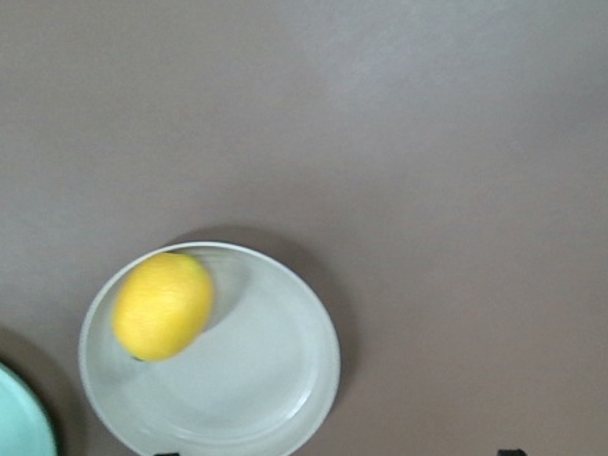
**Question:** How far should the jaws open to grab the lemon?
**Answer:** 7.6 centimetres

**Question:** Based on this photo, what's the distance between the lemon @ (162, 307) and the plate @ (232, 404)?
**Answer:** 12.1 centimetres

**Question:** How far from the camera would you say the plate @ (232, 404) is?
**Answer:** 44.7 centimetres

